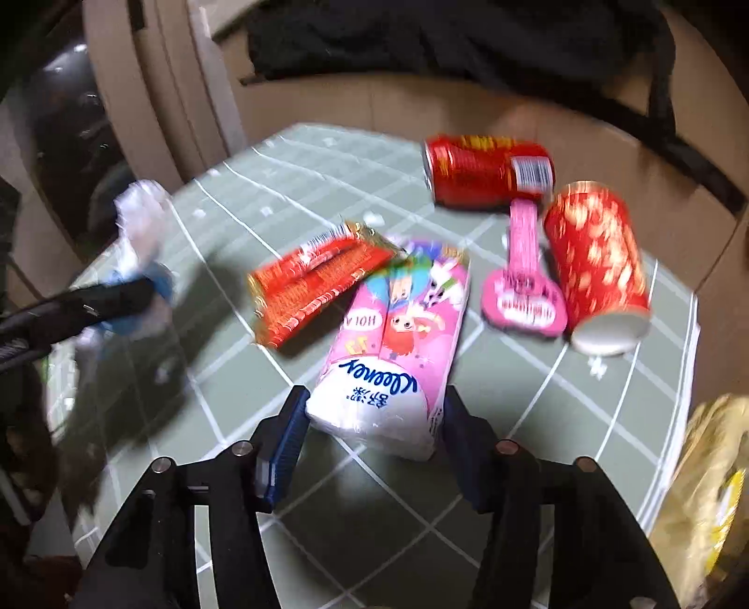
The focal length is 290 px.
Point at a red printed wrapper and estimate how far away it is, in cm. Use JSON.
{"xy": [284, 307], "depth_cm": 13.6}
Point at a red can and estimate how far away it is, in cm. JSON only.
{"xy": [472, 172], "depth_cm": 17.9}
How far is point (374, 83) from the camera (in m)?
0.277
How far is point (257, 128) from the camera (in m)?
0.543
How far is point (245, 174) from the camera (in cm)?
30.7
